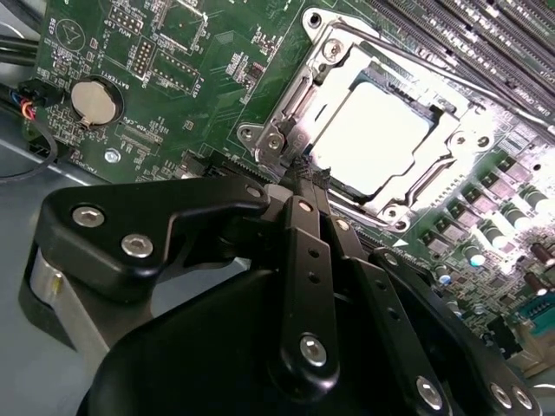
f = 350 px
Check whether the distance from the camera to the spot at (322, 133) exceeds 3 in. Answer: yes
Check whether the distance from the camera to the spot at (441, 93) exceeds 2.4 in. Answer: yes
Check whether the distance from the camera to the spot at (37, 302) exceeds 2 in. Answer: yes
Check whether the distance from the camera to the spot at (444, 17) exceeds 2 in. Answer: yes
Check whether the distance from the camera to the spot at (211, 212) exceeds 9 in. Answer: no
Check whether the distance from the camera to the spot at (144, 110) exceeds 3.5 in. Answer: yes
